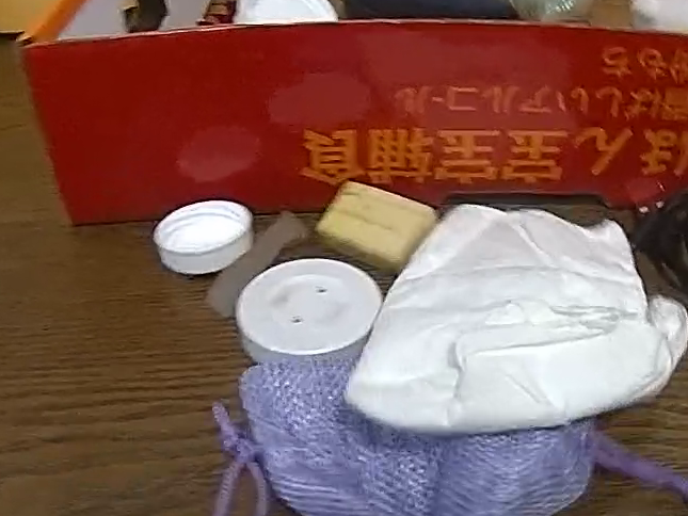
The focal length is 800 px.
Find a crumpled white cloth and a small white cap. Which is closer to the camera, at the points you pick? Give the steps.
Crumpled white cloth: pixel (521, 323), depth ≈ 18.4 cm
Small white cap: pixel (203, 237), depth ≈ 23.3 cm
Compare the depths: 18.4 < 23.3
Closer: crumpled white cloth
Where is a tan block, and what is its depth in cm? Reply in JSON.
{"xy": [376, 216], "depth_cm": 24.2}
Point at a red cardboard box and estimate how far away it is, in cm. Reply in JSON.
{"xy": [489, 141], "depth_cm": 24.7}
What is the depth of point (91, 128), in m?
0.229
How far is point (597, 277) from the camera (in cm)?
20.3
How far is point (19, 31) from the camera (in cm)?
39.5
